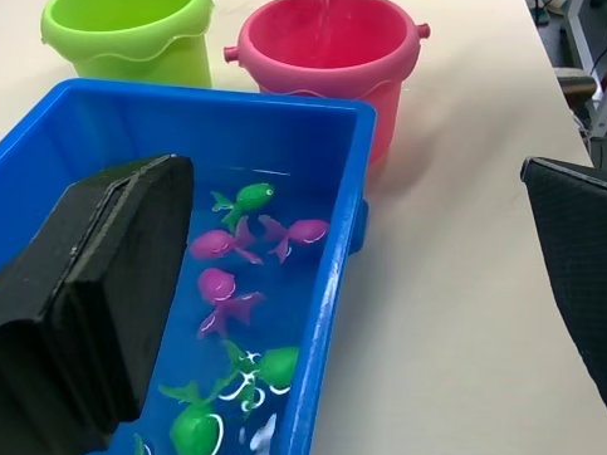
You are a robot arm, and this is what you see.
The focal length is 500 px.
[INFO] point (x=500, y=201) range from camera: 0.334 m
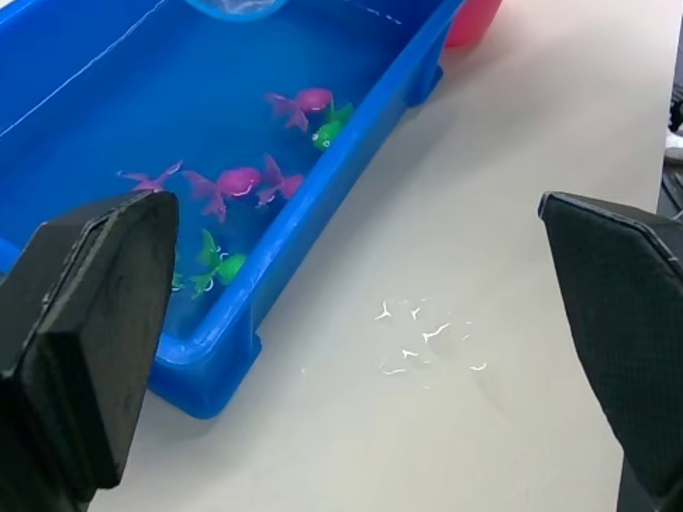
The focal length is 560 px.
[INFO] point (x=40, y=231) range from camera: 0.069 m
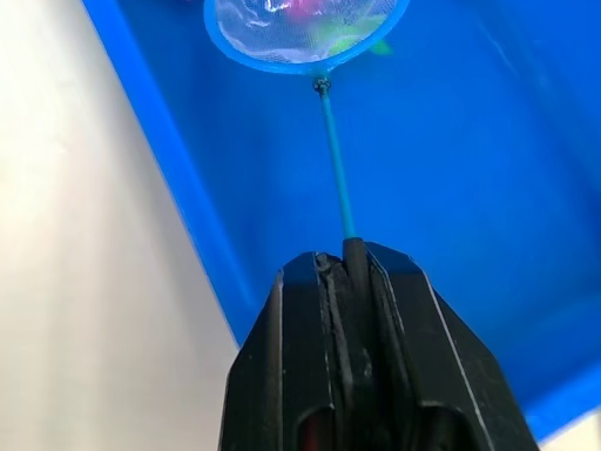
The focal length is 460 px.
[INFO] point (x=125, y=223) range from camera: 0.212 m
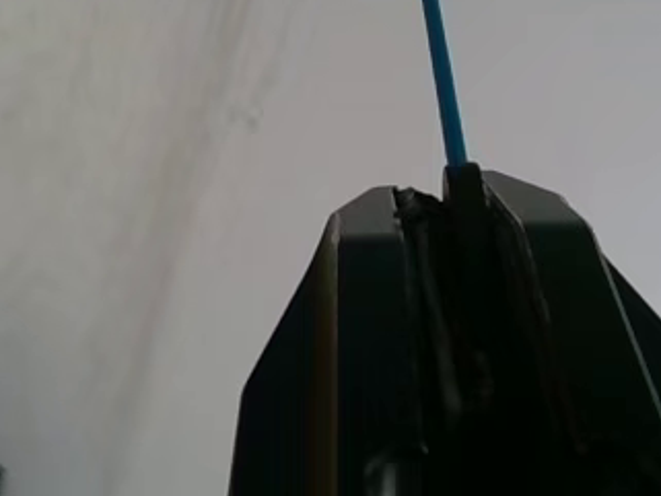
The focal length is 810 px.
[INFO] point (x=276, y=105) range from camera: 0.743 m
